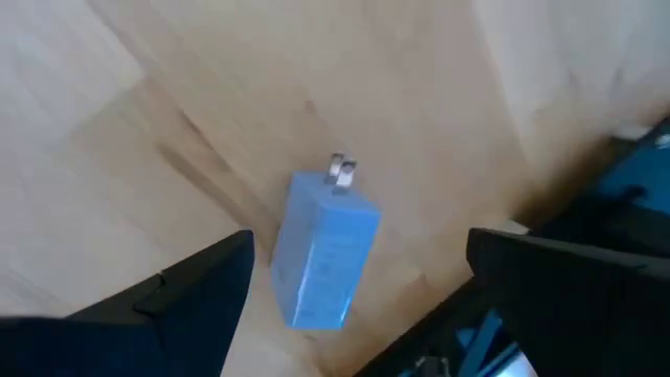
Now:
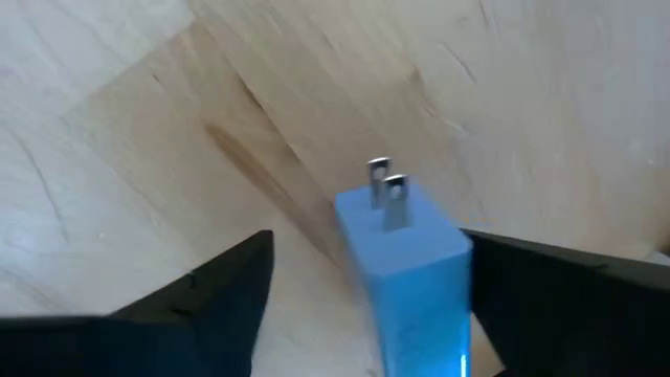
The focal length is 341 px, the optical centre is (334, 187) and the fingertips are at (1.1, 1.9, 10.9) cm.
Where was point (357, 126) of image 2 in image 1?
[272, 139]
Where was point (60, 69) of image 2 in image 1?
[47, 113]
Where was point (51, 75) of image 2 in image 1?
[41, 118]
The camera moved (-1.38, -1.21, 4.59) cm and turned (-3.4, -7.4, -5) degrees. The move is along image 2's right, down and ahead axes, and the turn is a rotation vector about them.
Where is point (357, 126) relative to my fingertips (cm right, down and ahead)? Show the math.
In image 1: (272, 139)
Lens distortion: small
Without the rotation = (272, 139) rotated by (3.4, 7.4, 5) degrees = (322, 116)
Disparity in x = 322 - 357 = -35 px
Pixels from centre = 322 - 334 = -12 px
Depth = (focal length * move right - pixels from centre * move ahead) / disparity = (341 * (-1.38) - (-12) * 4.59) / (-35) = (-470.58 - (-55.08)) / (-35) = -415.5 / (-35) = 11.9 cm
Right of the camera = (x - centre x) * depth / focal length = (357 - 334) * 11.9 / 341 = 0.8 cm
Down from the camera = (y - centre y) * depth / focal length = (126 - 187) * 11.9 / 341 = -2.1 cm
From the fingertips = (right, down, depth) - fingertips = (0.8, -2.1, 11.9) - (1.1, 1.9, 10.9) = (-0.3, -4.0, 1.0) cm
Between the fingers? no
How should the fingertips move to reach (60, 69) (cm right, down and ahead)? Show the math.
In image 1: (47, 113)
Lens distortion: small
Without the rotation = (47, 113) rotated by (3.4, 7.4, 5) degrees = (119, 78)
Disparity in x = 119 - 60 = 59 px
Pixels from centre = 119 - 334 = -215 px
Depth = (focal length * move right - pixels from centre * move ahead) / disparity = (341 * (-1.38) - (-215) * 4.59) / 59 = (-470.58 - (-986.85)) / 59 = 516.27 / 59 = 8.8 cm
Right of the camera = (x - centre x) * depth / focal length = (60 - 334) * 8.8 / 341 = -7.1 cm
Down from the camera = (y - centre y) * depth / focal length = (69 - 187) * 8.8 / 341 = -3.0 cm
From the fingertips = (right, down, depth) - fingertips = (-7.1, -3.0, 8.8) - (1.1, 1.9, 10.9) = (-8.2, -4.9, -2.1) cm
Between the fingers? no
